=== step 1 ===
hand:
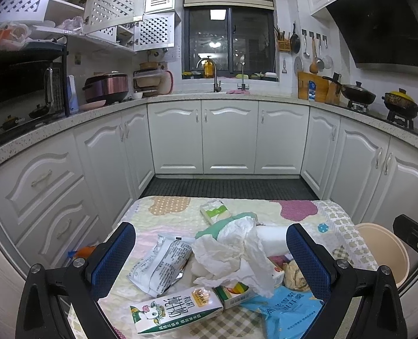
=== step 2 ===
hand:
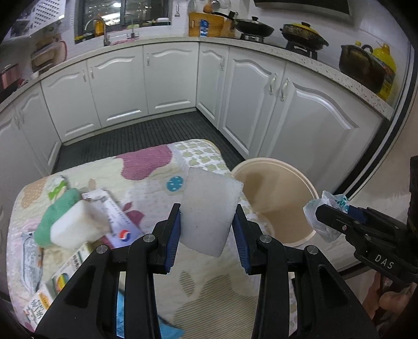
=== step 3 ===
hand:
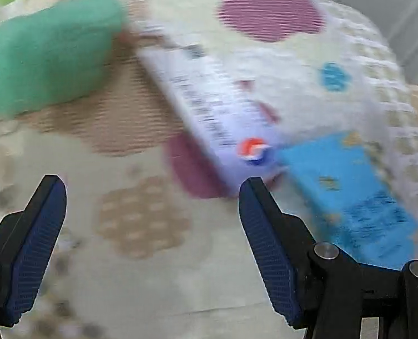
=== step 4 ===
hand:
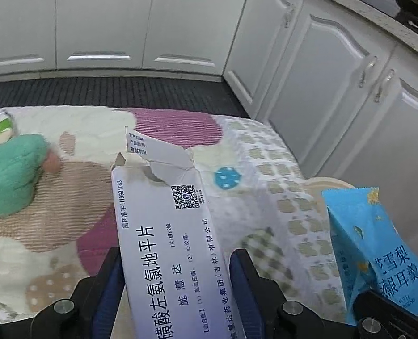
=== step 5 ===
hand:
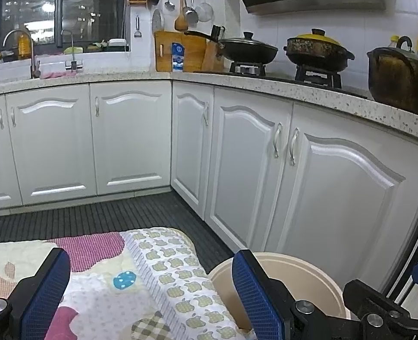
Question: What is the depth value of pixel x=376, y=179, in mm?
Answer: 529 mm

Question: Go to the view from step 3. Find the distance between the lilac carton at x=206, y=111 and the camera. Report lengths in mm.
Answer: 200 mm

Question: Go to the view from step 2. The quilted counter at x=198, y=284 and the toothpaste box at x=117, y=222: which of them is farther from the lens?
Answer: the toothpaste box

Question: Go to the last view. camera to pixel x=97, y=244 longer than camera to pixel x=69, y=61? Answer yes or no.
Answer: no

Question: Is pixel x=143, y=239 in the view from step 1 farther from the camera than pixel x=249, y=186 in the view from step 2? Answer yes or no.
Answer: no

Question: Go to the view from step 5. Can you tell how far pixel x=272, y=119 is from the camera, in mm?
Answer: 823 mm

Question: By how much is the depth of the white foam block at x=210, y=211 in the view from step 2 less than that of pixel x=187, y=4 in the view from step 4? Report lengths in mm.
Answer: 1084 mm

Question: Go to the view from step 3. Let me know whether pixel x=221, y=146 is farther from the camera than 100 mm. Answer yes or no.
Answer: yes

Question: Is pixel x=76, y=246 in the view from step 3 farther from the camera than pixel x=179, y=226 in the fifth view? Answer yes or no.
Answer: no

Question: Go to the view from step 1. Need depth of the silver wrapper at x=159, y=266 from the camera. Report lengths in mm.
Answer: 257 mm

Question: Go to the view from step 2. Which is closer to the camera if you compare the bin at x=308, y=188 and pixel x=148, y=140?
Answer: the bin at x=308, y=188

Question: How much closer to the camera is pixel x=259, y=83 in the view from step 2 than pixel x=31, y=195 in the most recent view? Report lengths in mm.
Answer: 564 mm

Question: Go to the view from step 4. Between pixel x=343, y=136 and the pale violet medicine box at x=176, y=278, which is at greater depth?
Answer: pixel x=343, y=136

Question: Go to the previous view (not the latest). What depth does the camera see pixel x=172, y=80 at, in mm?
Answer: 1475 mm

